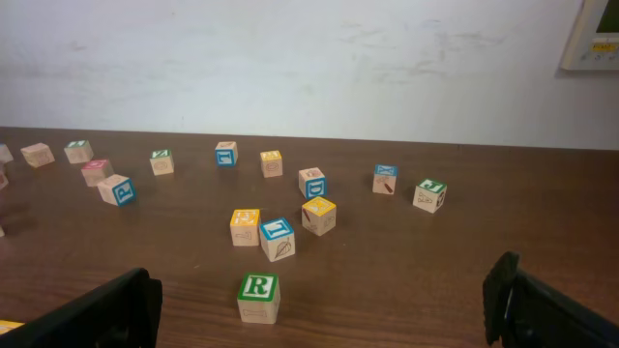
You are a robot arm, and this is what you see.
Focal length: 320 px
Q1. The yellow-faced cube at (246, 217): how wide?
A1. Something like 3.1 cm.

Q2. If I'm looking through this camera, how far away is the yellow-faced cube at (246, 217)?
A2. It's about 35.9 cm away.

